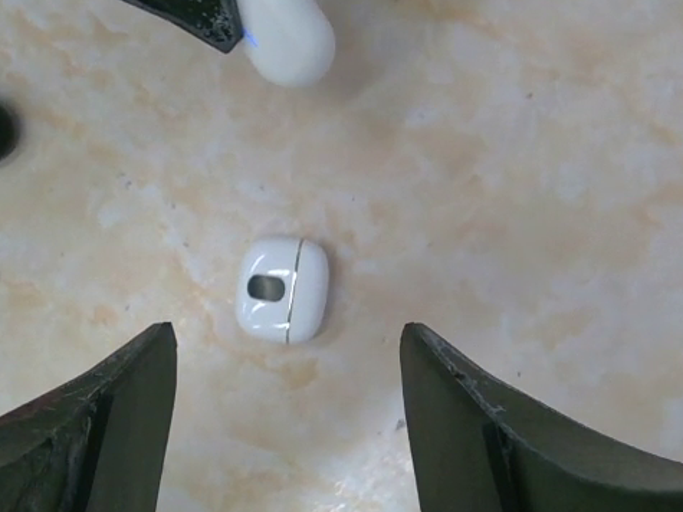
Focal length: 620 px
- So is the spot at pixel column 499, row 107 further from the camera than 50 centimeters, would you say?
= no
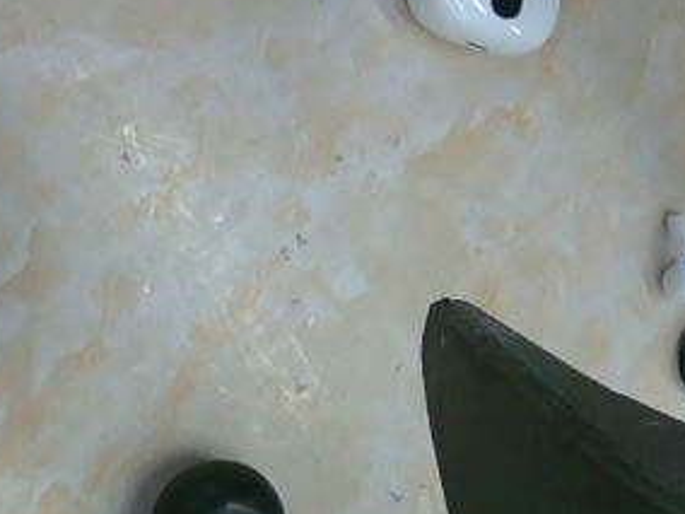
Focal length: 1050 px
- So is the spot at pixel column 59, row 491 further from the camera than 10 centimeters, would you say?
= yes
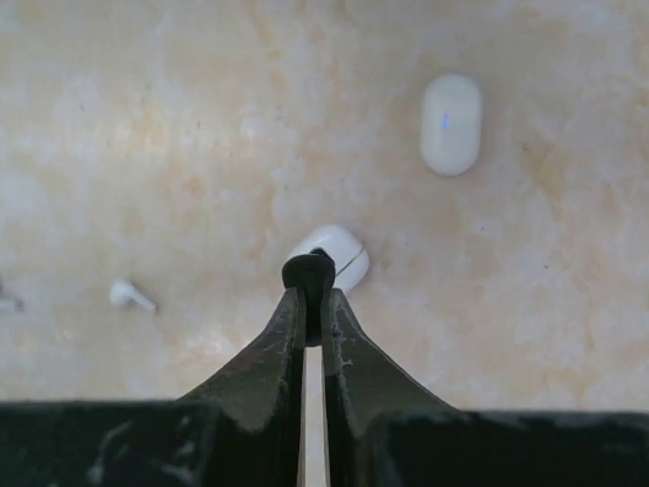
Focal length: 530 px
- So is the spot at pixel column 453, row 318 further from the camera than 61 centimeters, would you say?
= no
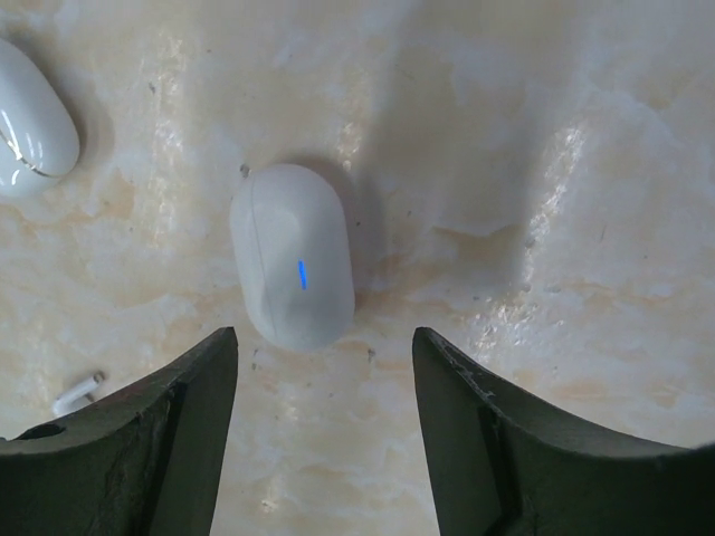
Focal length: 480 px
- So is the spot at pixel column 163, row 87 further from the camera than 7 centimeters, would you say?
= yes
